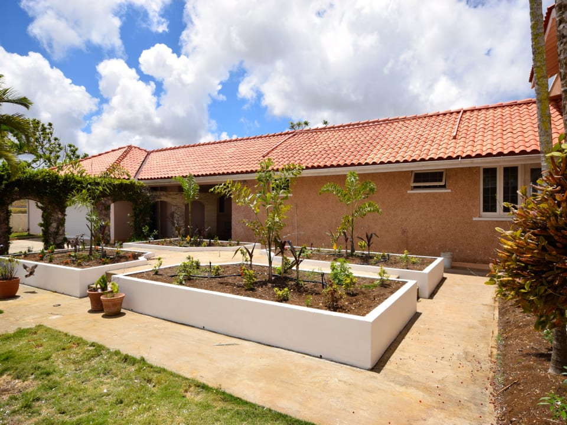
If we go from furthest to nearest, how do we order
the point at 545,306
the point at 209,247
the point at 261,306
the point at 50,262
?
the point at 209,247, the point at 50,262, the point at 261,306, the point at 545,306

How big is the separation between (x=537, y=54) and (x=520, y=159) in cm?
595

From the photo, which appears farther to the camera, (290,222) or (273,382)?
(290,222)

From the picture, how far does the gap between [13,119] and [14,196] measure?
3.46 m

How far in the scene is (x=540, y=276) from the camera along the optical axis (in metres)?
2.93

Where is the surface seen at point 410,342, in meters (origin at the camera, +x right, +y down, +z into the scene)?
(1.92, 1.96, 5.27)

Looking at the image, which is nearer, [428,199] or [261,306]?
[261,306]

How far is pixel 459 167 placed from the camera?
34.8ft

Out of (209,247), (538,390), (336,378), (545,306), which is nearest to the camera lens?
(545,306)

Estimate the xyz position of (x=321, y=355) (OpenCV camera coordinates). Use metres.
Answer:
(0.52, 1.95, 4.77)

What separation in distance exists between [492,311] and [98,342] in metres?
6.89

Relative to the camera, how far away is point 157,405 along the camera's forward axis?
140 inches

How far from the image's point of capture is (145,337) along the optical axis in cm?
546

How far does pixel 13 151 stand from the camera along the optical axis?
12.2 m

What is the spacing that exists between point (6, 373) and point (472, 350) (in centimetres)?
617

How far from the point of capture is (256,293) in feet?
20.4

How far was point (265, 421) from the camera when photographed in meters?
3.30

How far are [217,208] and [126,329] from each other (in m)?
14.9

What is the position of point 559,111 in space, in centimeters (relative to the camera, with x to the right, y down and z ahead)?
(891, -325, 1123)

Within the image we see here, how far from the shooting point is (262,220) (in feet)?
44.2

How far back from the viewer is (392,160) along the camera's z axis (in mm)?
11164

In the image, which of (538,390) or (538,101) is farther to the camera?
(538,101)

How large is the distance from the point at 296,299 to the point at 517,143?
8341 millimetres
